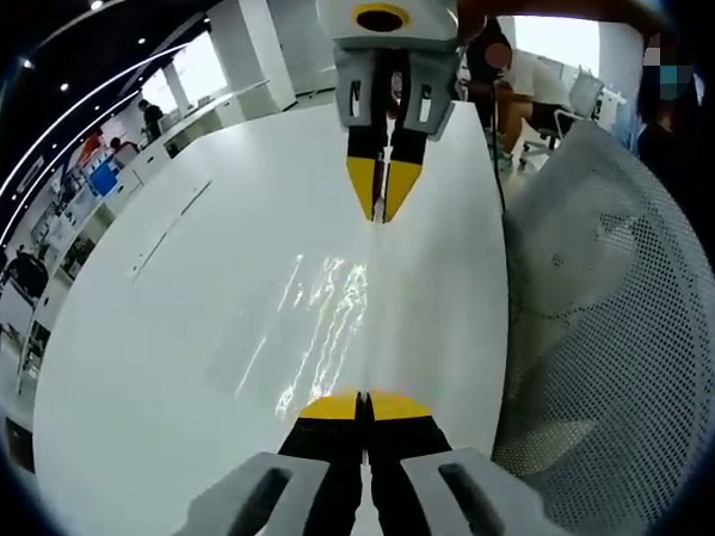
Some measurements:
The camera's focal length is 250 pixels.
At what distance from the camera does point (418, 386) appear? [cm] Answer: Approx. 17.8 cm.
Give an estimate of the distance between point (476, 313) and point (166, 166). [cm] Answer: Approx. 128.8 cm.
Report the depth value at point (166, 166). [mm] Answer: Approx. 851 mm.
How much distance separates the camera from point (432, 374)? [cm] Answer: Approx. 18.1 cm.
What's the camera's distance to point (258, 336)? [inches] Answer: Approx. 9.1 in.
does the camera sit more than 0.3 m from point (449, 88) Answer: No.
